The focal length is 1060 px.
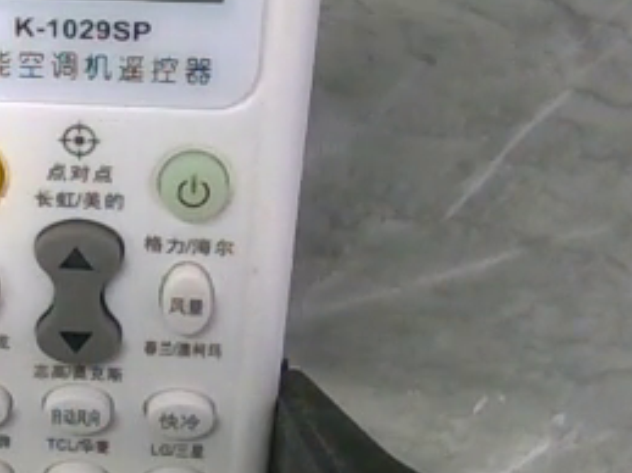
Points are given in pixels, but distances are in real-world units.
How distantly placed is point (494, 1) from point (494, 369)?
0.07 meters

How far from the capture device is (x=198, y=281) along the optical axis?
0.12 metres

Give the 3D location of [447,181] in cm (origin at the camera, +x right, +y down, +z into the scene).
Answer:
(2.4, -1.0, 20.7)

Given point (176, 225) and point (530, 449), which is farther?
point (530, 449)

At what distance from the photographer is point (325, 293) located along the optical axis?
21.3cm

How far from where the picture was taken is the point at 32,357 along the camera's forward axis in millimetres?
121

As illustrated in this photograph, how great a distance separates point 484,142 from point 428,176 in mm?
12

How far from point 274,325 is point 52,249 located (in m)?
0.03

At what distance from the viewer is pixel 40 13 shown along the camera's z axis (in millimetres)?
105

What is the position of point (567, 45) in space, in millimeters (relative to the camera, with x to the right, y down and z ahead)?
(43, -34, 200)

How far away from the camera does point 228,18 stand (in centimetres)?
10.8

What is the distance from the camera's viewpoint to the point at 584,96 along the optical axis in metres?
0.20

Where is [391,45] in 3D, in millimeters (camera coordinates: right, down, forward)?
(13, -35, 200)

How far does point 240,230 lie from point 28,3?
0.03 metres

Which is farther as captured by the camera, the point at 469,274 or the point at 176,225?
the point at 469,274

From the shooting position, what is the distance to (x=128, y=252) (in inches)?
4.61

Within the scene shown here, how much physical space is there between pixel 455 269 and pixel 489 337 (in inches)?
0.61

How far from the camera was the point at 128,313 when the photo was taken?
0.394ft

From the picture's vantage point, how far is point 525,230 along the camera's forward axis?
0.21 m
